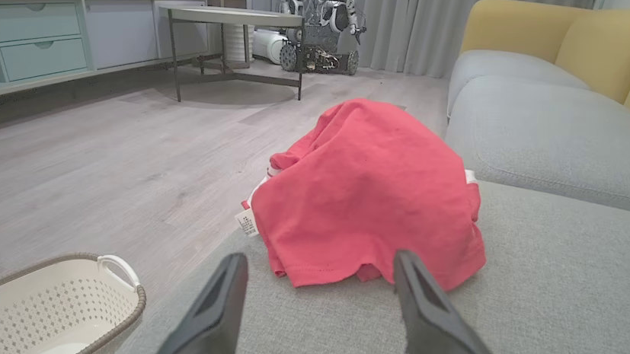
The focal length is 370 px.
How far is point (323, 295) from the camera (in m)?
0.291
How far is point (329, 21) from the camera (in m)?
3.179
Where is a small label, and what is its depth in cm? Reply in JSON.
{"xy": [251, 221], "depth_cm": 36.3}
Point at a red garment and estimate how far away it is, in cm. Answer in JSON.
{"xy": [369, 196], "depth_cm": 28.8}
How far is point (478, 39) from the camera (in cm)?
259.8
